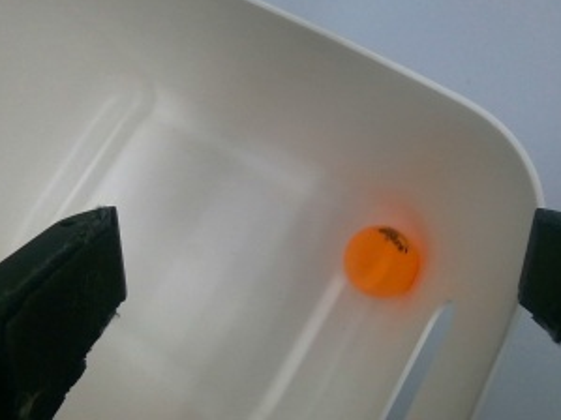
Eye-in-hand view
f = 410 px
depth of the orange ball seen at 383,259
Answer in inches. It's 9.1 in away.
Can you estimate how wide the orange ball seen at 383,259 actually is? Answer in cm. The orange ball seen at 383,259: about 4.5 cm.
